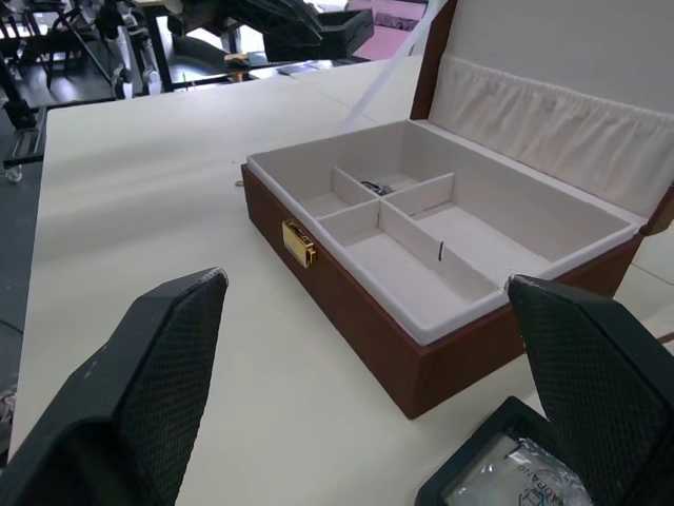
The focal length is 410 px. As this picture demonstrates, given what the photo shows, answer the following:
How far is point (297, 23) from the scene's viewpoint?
286 millimetres

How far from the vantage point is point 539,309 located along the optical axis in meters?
0.09

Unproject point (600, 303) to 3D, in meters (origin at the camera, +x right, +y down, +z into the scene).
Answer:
(0.048, 0.009, 0.074)

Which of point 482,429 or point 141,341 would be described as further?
point 482,429

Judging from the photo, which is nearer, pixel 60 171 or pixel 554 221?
pixel 554 221

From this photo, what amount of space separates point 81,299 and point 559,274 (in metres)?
0.30

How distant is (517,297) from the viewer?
3.82 inches

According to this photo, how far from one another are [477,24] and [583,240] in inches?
7.74

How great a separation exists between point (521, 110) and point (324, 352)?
233 millimetres

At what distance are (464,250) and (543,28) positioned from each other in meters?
0.17

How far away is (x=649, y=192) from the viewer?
0.25m

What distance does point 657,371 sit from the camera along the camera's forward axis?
0.06 meters

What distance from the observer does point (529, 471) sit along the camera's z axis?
0.570ft

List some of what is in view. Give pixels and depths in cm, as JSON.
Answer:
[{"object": "shiny gold metal clasp", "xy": [297, 240], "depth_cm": 25.0}]

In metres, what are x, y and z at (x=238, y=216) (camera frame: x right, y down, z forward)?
(-0.086, -0.031, 0.362)

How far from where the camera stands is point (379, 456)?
7.49 inches

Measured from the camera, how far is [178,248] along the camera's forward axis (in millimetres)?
326

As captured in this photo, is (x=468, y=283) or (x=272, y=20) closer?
(x=468, y=283)
